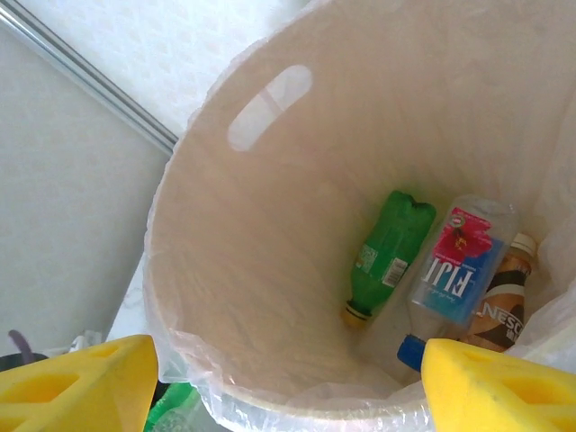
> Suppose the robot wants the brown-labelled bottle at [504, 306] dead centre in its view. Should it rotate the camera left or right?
right
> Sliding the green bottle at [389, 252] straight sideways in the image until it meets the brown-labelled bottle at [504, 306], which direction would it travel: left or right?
right
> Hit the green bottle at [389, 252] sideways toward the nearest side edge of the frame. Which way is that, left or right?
right
